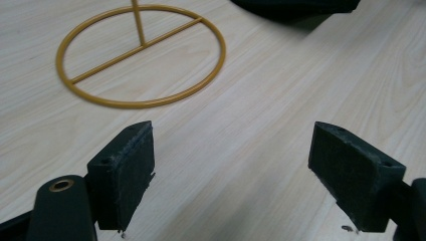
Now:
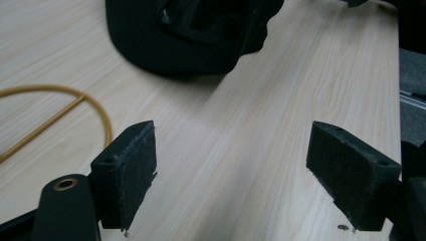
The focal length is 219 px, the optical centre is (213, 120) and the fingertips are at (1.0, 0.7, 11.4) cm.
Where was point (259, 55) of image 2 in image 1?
[353, 14]
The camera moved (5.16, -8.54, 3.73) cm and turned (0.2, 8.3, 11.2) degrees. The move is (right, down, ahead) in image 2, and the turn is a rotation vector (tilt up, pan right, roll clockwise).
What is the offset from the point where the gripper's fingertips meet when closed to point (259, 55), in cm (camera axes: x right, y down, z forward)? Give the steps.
In image 1: (353, 14)
Lens distortion: small
Corrected for the turn = (353, 14) rotated by (-0.2, -8.3, -11.2) degrees = (291, 2)
Parallax in y = 2 − 55 = -53 px
Pixels from centre = 2 − 120 = -118 px
Depth = (focal length × move down − pixels from centre × move ahead) / parallax = (219 × (-8.54) − (-118) × 3.73) / (-53) = (-1870.26 − (-440.14)) / (-53) = -1430.12 / (-53) = 27.0 cm
Right of the camera ≈ 5.8 cm
Down from the camera ≈ -8.1 cm
From the fingertips = (right, down, depth) − fingertips = (5.8, -8.1, 27.0) − (1.0, 0.7, 11.4) = (4.8, -8.8, 15.6) cm
Would closing now pinch that exact spot? no
